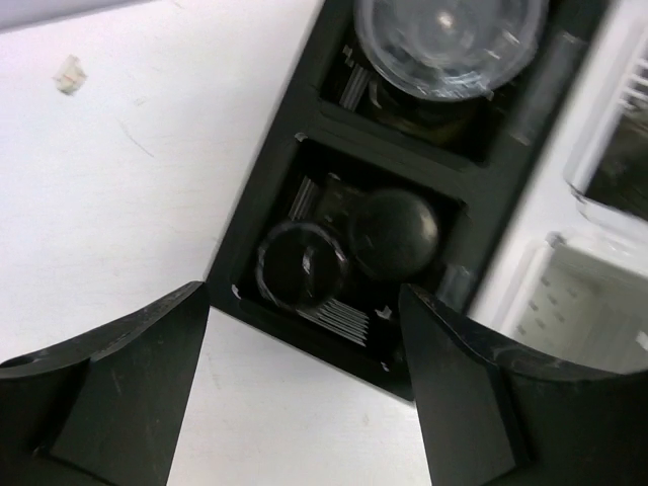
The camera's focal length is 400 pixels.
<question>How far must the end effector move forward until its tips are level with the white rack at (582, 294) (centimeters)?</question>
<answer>5 centimeters</answer>
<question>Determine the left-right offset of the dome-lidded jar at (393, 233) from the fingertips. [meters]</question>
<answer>0.04 meters right</answer>
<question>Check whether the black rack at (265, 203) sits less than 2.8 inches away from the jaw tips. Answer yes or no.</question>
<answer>Yes</answer>
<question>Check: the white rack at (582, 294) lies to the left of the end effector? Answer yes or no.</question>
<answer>No</answer>
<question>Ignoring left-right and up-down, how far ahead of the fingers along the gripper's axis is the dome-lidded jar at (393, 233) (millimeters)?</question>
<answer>27 millimeters</answer>
